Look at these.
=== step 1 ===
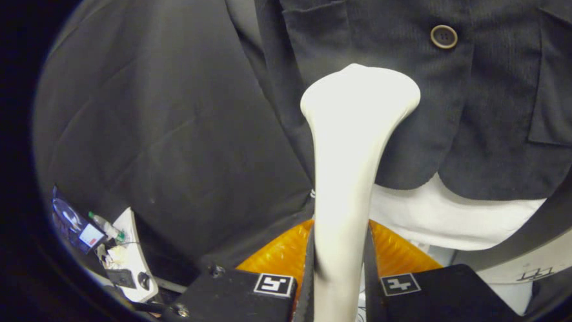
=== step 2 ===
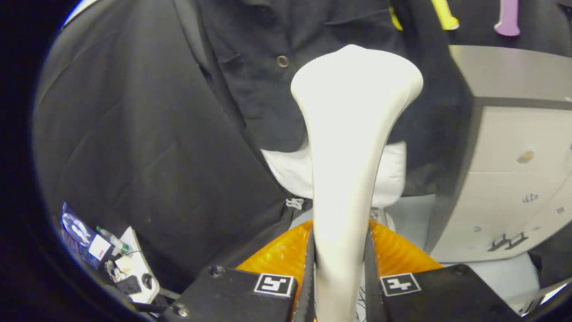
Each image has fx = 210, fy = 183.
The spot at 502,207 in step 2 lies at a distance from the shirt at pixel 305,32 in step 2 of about 55.8 centimeters.
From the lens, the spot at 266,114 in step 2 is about 37.7 centimeters away.
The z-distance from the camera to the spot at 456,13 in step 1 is 7.3 centimeters.
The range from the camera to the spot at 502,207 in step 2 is 25.0 centimeters.
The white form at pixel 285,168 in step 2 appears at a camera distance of 45.5 centimeters.
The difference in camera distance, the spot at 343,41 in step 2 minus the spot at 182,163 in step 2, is -75.2 centimeters.
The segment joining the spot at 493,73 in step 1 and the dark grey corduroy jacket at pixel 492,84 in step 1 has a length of 1.2 centimeters.
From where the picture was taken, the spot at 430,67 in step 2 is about 21.7 centimeters away.
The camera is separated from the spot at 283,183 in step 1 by 121.2 centimeters.
